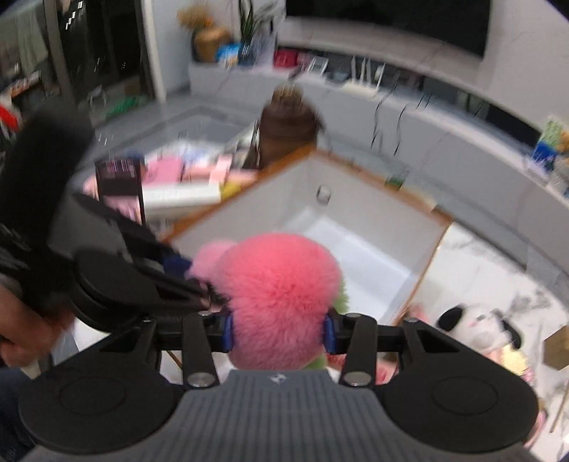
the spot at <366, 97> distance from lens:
114 cm
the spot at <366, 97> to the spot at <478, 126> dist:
63 cm
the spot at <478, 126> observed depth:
101 cm
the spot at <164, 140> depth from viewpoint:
152 cm
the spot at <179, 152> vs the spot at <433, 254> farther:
the spot at <179, 152>
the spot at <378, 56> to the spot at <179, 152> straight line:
130 cm
